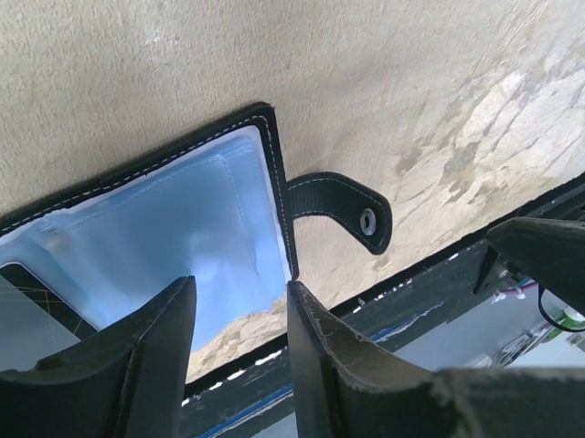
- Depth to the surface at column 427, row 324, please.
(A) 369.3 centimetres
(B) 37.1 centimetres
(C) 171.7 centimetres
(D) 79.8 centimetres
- (B)
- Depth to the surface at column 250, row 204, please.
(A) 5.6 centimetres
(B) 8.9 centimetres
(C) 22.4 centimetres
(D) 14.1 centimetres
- (D)
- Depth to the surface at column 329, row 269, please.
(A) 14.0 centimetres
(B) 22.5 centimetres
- (B)
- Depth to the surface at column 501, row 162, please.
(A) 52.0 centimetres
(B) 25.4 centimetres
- (B)
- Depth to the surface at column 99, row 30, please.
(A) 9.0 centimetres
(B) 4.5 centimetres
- (A)
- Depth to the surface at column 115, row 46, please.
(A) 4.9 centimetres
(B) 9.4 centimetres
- (B)
